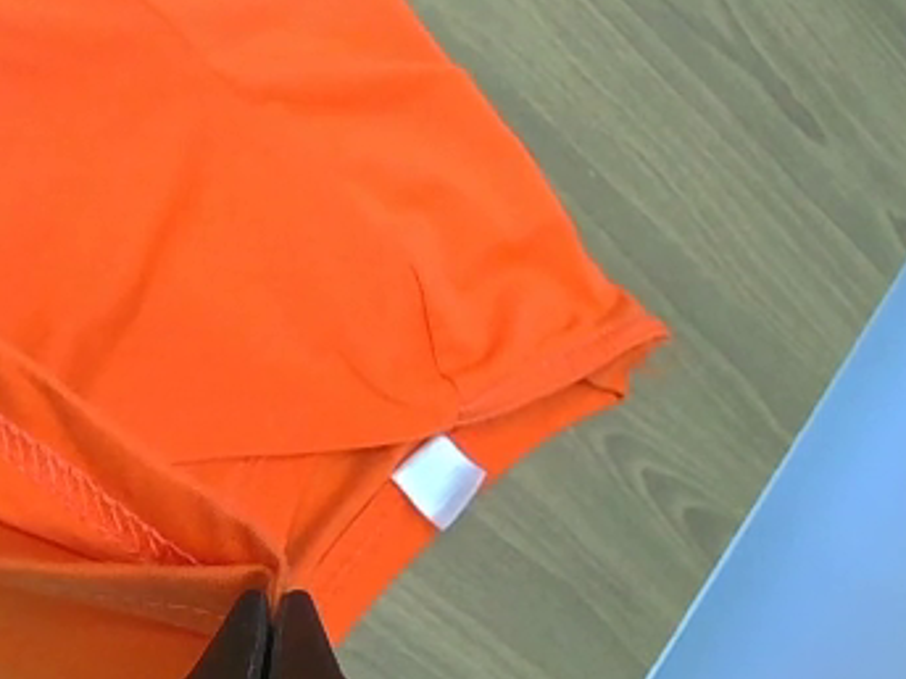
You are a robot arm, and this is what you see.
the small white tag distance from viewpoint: 0.369 m
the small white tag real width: 0.025 m
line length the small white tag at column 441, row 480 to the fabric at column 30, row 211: 0.163 m
